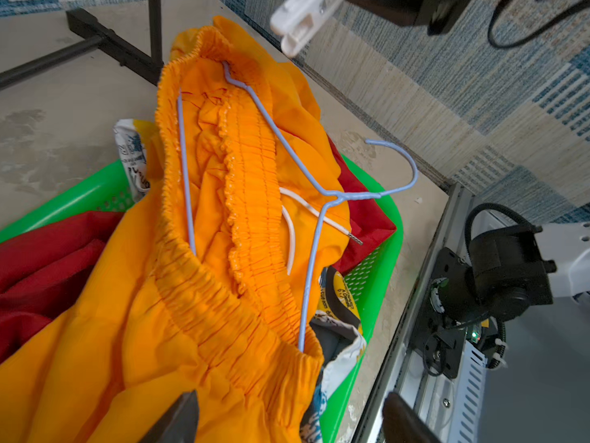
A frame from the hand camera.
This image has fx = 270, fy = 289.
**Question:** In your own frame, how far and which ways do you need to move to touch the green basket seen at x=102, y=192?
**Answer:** 16.4 centimeters left, then 0.8 centimeters up, then 16.0 centimeters forward

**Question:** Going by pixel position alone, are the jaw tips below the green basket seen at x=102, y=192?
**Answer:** yes

